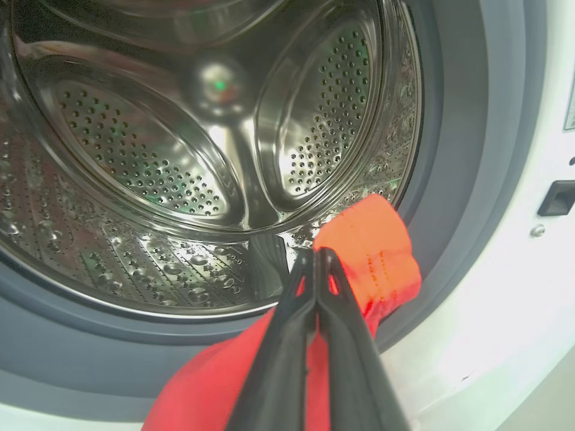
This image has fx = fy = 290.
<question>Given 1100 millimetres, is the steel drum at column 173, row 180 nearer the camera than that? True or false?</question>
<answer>True</answer>
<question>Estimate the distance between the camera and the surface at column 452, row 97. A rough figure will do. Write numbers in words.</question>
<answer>One hundred twenty-four millimetres</answer>
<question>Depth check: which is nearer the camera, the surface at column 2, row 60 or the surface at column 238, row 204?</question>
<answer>The surface at column 2, row 60</answer>
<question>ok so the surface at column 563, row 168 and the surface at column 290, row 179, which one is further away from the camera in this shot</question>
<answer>The surface at column 290, row 179</answer>
